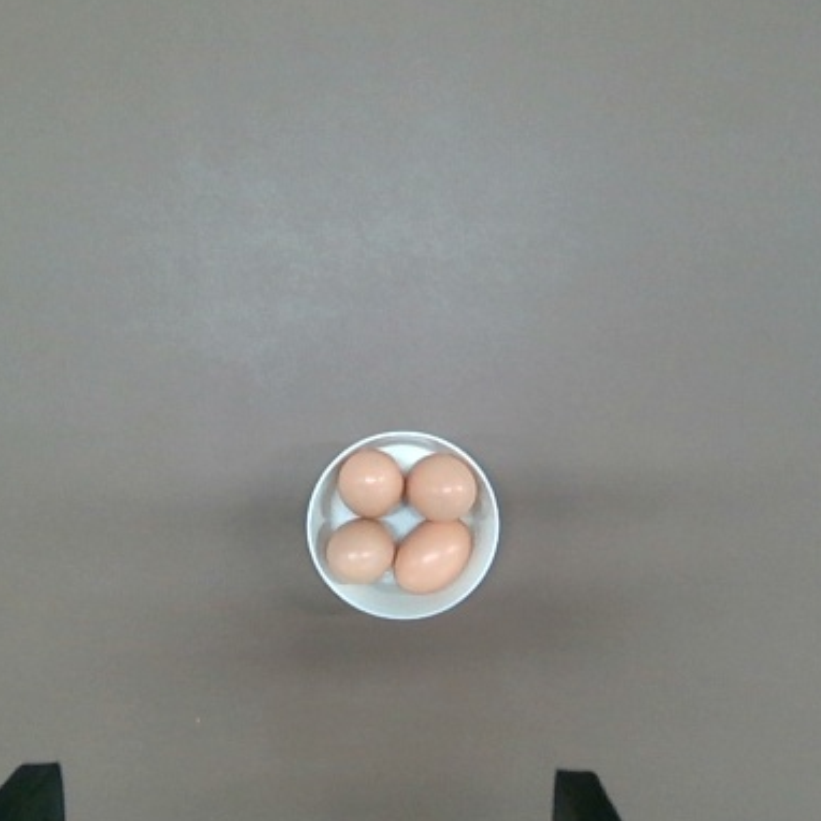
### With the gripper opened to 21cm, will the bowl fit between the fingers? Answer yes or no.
yes

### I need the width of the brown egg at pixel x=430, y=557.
4.6cm

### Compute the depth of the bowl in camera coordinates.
53.5cm

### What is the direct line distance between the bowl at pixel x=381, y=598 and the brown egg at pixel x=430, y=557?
4.7cm

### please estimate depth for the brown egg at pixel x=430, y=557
51.1cm

